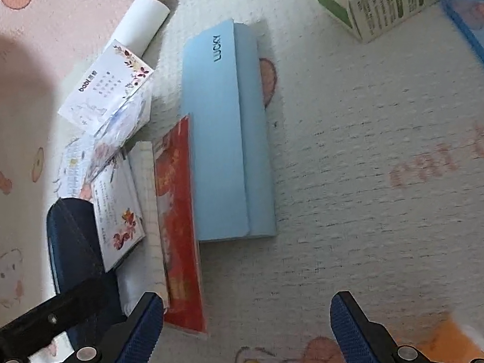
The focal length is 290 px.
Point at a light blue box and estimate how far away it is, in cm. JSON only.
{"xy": [228, 134], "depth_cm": 16.1}
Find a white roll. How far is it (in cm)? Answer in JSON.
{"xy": [147, 22], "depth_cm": 23.5}
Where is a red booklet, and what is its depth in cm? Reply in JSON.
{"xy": [179, 222], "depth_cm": 17.9}
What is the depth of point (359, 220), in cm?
14.8
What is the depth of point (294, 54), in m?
0.18
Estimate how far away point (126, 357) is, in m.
0.07
